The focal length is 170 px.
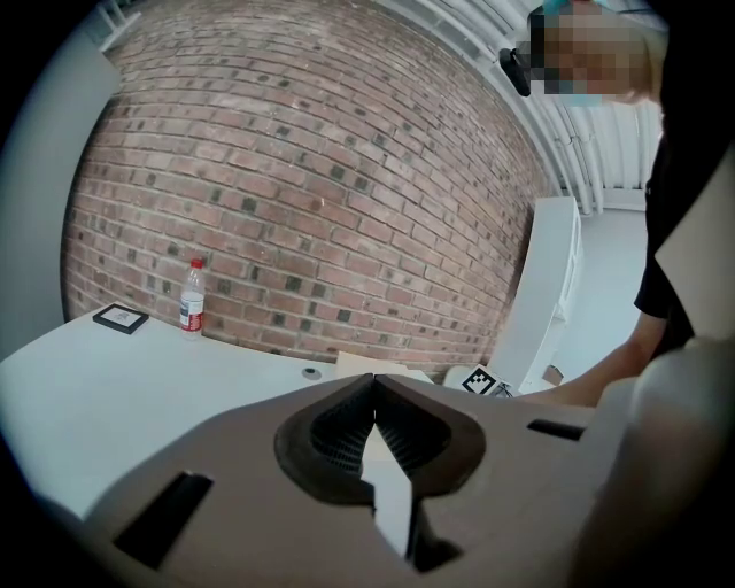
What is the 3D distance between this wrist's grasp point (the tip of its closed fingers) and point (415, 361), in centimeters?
70.8

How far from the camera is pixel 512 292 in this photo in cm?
95.6

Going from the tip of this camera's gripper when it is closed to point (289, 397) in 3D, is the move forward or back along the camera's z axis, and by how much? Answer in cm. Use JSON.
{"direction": "back", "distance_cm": 3.8}

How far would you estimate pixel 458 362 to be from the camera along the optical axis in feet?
2.885

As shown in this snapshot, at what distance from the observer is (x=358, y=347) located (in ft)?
2.010

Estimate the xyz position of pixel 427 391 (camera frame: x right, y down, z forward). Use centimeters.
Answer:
(3.0, 5.1, 7.9)

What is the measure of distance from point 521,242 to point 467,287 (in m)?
0.614

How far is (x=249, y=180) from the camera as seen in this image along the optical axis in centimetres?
36.8

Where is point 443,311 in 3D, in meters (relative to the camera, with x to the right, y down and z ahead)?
(0.329, 0.087, 0.732)

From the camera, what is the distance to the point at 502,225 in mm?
773

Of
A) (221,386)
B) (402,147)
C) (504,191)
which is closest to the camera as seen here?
(221,386)

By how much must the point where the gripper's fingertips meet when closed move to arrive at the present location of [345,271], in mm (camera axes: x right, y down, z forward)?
(-85, -118, 421)

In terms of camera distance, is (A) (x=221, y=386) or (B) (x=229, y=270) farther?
(B) (x=229, y=270)

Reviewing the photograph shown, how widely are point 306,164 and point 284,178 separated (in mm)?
74

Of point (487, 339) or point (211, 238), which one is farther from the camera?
point (487, 339)

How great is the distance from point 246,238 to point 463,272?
2.714ft

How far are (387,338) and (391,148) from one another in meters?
0.681

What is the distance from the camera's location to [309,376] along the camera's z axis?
1.536ft

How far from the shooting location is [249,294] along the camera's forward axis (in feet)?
1.445

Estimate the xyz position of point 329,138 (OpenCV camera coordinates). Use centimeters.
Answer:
(-12.2, -46.0, 41.0)

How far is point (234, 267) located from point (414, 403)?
534mm

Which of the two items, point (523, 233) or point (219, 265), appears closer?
point (219, 265)

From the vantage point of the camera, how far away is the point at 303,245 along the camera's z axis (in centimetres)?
46.8

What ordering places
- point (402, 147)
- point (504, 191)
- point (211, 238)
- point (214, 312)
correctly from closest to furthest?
point (211, 238) → point (214, 312) → point (402, 147) → point (504, 191)

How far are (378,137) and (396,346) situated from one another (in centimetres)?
76.5

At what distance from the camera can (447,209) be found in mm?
617

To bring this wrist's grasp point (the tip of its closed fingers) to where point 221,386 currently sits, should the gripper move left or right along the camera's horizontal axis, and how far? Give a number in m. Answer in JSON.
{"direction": "left", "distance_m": 0.358}
